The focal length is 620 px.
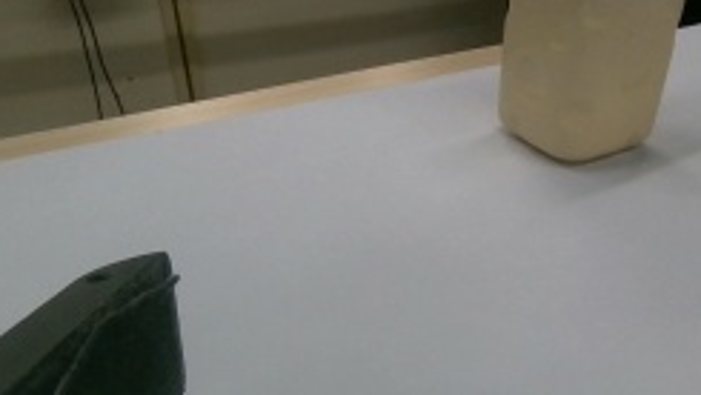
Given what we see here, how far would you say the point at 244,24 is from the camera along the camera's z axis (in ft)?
5.121

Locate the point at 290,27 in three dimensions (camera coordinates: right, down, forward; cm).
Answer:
(-14.8, -42.9, 162.0)

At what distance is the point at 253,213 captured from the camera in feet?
1.109

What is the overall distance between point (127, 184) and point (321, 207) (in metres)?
0.117

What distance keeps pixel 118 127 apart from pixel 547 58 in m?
0.324

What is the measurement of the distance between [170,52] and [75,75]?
20.8cm

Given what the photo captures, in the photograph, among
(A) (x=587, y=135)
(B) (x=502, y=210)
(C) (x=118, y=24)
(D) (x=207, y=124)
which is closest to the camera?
(B) (x=502, y=210)

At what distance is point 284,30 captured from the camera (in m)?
1.614

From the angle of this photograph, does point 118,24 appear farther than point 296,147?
Yes

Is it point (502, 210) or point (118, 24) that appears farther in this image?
point (118, 24)

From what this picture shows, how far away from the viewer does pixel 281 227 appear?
32.4 cm

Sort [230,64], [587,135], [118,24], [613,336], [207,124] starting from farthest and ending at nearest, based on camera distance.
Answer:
[230,64] → [118,24] → [207,124] → [587,135] → [613,336]

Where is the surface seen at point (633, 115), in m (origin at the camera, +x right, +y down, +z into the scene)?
(0.172, -0.050, 0.366)

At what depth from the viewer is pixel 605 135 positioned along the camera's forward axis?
36.2 cm

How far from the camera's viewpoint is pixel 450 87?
489 mm

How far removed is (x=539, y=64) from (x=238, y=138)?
0.196 meters

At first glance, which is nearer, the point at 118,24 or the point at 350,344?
the point at 350,344

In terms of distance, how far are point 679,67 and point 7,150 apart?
54.4 centimetres

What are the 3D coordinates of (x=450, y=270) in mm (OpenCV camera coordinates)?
(47, 34, 286)

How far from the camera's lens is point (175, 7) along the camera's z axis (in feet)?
4.806

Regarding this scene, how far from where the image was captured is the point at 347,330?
254 mm

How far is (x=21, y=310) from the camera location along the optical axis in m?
0.275

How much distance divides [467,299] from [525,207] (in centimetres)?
8.7
